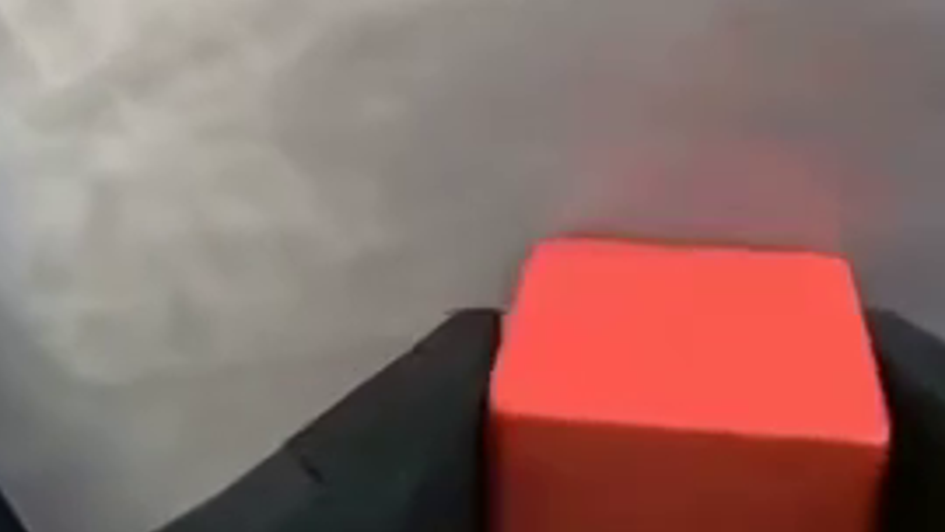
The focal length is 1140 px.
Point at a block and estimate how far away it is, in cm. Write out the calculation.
Location: (684, 428)
Opposite edges: (493, 476), (877, 501)
Size in the image = √((877 − 493)² + (501 − 476)²) = 385 px
Real size ≈ 2.8 cm
Distance from the camera = focal length × real size / size in the image = 1140 × 2.8 / 385 = 8.3 cm
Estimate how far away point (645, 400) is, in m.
0.086
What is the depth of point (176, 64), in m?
0.111
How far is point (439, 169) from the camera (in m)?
0.111
